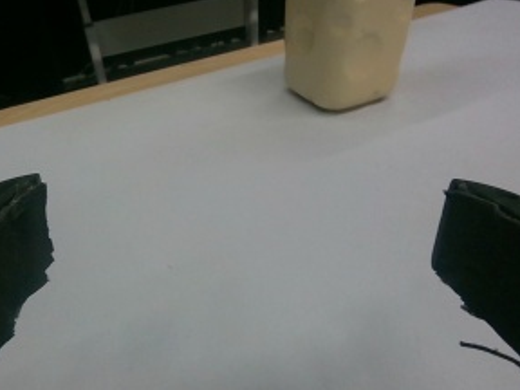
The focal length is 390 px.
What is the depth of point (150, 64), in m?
1.82
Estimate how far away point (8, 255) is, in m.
0.07
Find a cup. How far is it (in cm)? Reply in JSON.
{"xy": [351, 31], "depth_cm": 29.8}
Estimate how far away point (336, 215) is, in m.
0.24
